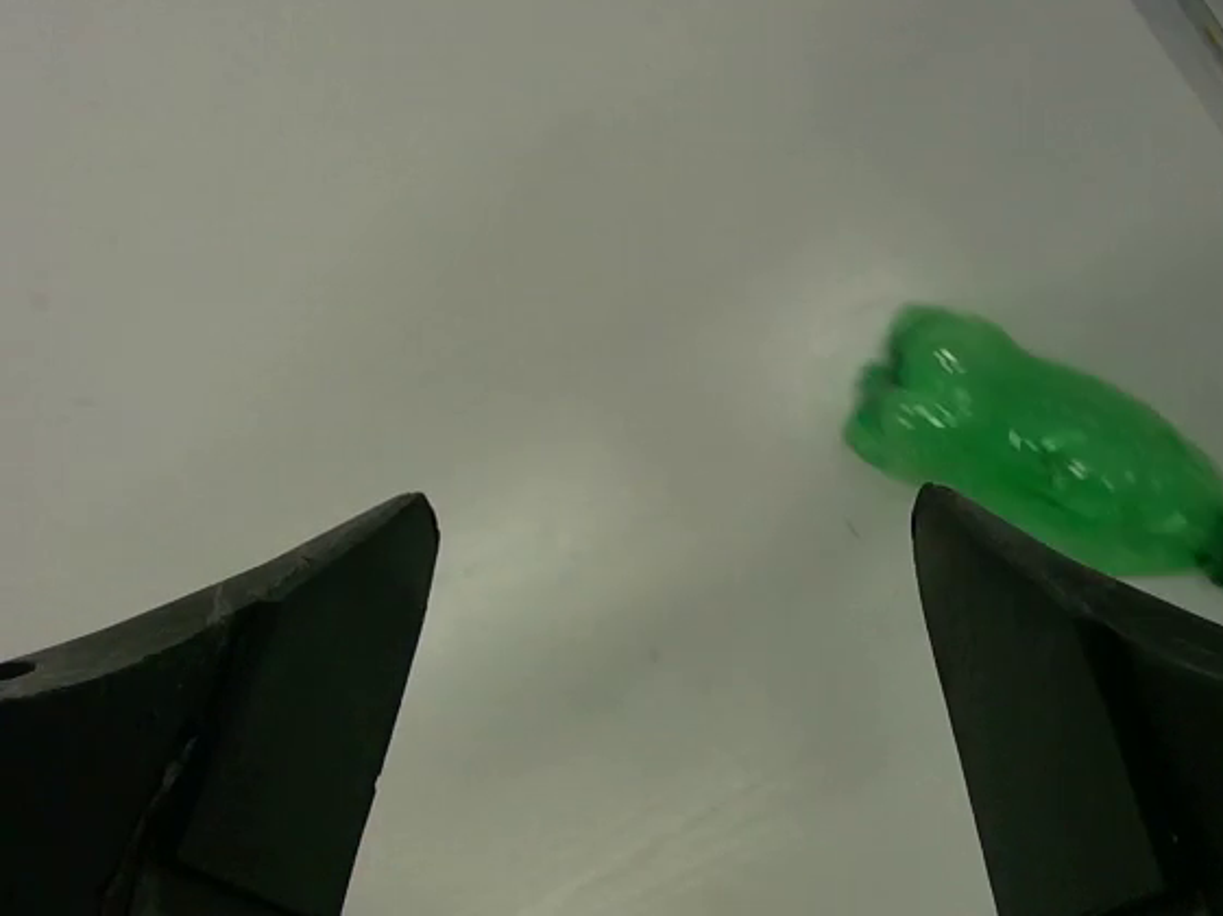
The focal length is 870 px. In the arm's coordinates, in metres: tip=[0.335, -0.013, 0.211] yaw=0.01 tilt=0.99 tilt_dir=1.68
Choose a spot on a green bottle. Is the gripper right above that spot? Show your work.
Green bottle: at (1038, 441)
Going straight down, the gripper lands at: (767, 499)
Offset right in the image ≈ 0.094 m
Offset up in the image ≈ 0.018 m
Image right, in the arm's axes = (cos(yaw), sin(yaw)) = (cos(0.01), sin(0.01)) = (1.000, 0.010)
Image up, in the arm's axes = (-sin(yaw), cos(yaw)) = (-0.010, 1.000)
Move = offset right × image right + offset up × image up = 0.094 × (1.000, 0.010) + 0.018 × (-0.010, 1.000) = (0.094, 0.019) m
Target = tip + move = (0.335, -0.013) + (0.094, 0.019) = (0.429, 0.006) m
Distance to move = √(0.094² + 0.019²) = 0.096 m
Lined up (within 0.02 m)? 0.096 ≥ 0.02, so no
